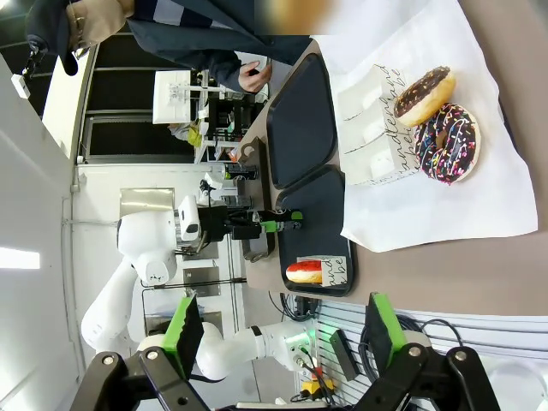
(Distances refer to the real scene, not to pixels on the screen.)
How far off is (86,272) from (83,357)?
43.74 inches

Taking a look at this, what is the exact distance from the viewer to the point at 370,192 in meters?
0.443

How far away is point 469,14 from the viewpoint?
0.821 ft

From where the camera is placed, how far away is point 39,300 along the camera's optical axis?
2389 mm

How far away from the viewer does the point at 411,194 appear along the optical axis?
0.374 meters

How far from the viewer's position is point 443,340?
43.8 cm

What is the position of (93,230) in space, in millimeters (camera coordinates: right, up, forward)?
(-2190, -193, 3479)

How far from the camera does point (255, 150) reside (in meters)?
0.903

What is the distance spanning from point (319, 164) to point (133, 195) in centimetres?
358.0

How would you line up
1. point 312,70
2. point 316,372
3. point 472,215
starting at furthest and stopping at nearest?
point 316,372 > point 312,70 > point 472,215

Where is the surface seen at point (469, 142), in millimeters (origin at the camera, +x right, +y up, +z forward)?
(193, 70, 253)

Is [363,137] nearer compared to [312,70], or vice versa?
[363,137]

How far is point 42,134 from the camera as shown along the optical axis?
2513 millimetres

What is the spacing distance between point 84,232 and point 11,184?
151.1cm

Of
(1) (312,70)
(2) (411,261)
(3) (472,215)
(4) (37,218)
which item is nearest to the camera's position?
(3) (472,215)

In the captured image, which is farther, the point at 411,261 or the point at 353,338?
the point at 353,338

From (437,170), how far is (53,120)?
4.187 meters

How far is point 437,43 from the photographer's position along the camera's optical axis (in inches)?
11.64

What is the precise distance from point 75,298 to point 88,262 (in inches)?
20.02

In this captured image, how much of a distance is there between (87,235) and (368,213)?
3.859 m

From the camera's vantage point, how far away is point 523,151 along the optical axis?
22.7 cm

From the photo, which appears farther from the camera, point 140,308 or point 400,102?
point 140,308

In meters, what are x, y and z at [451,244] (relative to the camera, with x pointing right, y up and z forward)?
(0.216, -0.035, 0.327)
